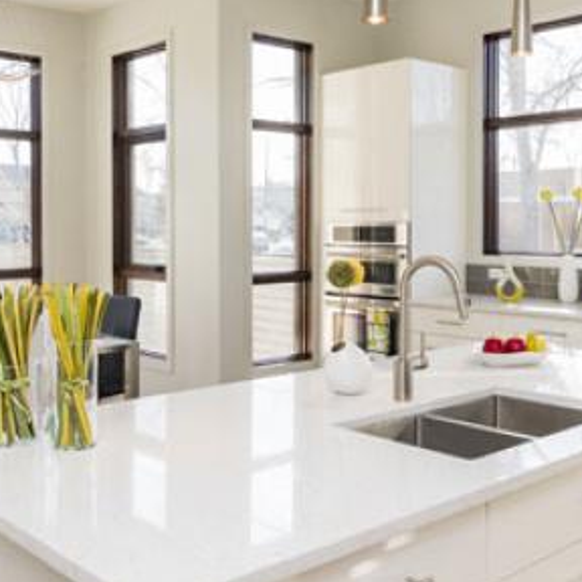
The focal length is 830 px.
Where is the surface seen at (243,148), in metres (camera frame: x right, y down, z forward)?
(-0.30, -0.91, 5.20)

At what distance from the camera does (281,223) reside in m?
5.65

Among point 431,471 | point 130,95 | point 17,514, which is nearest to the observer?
point 17,514

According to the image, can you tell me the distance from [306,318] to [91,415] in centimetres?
415

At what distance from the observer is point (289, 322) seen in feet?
18.9

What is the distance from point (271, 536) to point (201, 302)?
4060mm

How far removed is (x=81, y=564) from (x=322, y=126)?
4.73 m

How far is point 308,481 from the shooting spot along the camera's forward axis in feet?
4.95

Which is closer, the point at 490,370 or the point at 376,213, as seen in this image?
the point at 490,370

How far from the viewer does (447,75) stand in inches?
207

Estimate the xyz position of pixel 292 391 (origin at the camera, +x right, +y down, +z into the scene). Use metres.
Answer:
(0.00, 0.27, 2.29)

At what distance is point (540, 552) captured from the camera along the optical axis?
1.68m

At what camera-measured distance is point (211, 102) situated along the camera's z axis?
5.10 metres

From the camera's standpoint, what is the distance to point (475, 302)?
488 centimetres

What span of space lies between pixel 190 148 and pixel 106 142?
104 centimetres

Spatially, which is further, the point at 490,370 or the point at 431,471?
the point at 490,370

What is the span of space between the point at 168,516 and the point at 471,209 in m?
4.43

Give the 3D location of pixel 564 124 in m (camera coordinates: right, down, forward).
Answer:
(1.64, -1.01, 5.01)

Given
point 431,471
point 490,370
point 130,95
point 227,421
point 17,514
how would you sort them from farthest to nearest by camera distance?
point 130,95 → point 490,370 → point 227,421 → point 431,471 → point 17,514

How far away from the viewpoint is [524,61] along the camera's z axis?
5162 millimetres

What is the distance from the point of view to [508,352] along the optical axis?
2.66 meters

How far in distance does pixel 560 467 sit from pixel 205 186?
3812 millimetres

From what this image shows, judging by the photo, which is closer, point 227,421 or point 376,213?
point 227,421
